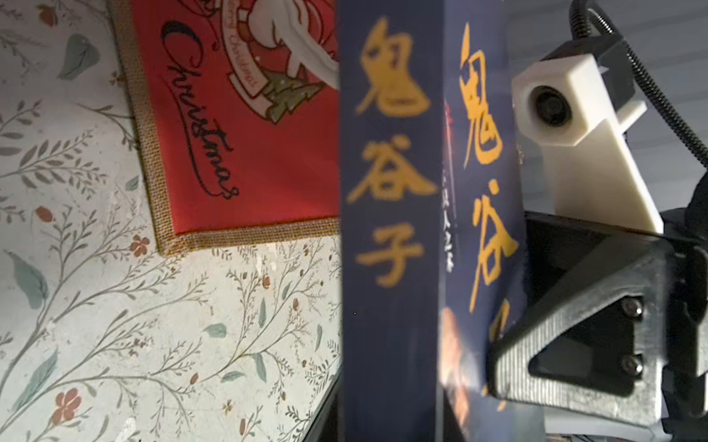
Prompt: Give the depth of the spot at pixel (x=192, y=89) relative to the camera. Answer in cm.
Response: About 29.0 cm.

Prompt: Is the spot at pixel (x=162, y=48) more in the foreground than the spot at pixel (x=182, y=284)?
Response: Yes

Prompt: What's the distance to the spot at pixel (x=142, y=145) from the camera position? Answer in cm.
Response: Around 29.8 cm.

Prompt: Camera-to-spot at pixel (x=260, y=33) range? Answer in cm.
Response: 26.7 cm from the camera.

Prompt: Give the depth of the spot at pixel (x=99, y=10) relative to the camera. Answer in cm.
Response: 27.8 cm, roughly.

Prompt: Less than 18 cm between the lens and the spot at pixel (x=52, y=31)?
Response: No

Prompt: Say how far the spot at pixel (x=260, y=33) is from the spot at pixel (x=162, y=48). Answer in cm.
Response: ~7.1 cm

